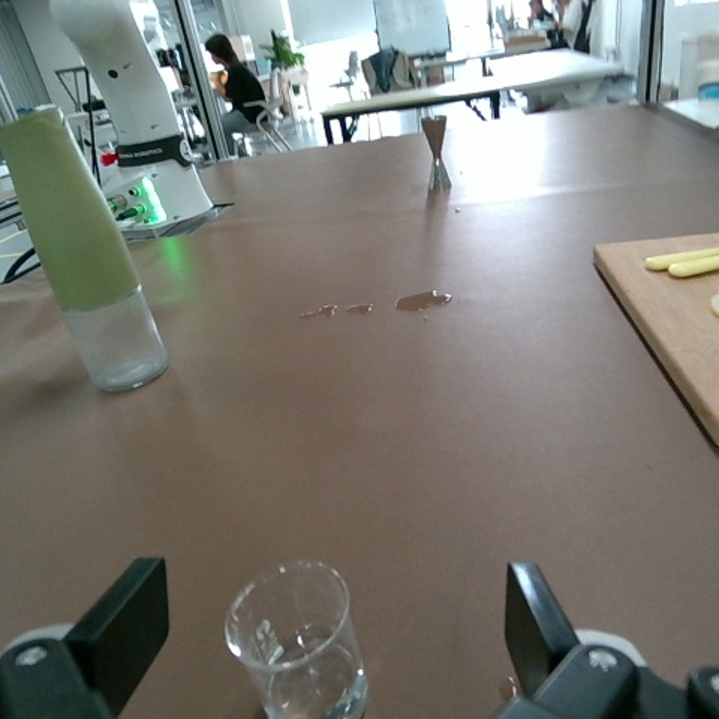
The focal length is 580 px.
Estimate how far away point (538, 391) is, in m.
0.432
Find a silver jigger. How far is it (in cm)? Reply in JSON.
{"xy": [433, 126], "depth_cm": 91.4}
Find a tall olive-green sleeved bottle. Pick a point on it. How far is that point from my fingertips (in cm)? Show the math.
Where the fingertips would meet: pixel (341, 573), depth ≈ 16.4 cm
Tall olive-green sleeved bottle: pixel (74, 232), depth ≈ 46.4 cm
Ahead = object depth − fingertip depth = 46.4 − 16.4 = 30.0 cm
Right of the fingertips ≈ -23.6 cm
Down from the fingertips ≈ -16.4 cm
Total distance = √(ahead² + right² + down²) = √(30.0² + (-23.6)² + (-16.4)²) = 41.5 cm
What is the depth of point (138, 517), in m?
0.375
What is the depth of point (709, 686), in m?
0.096
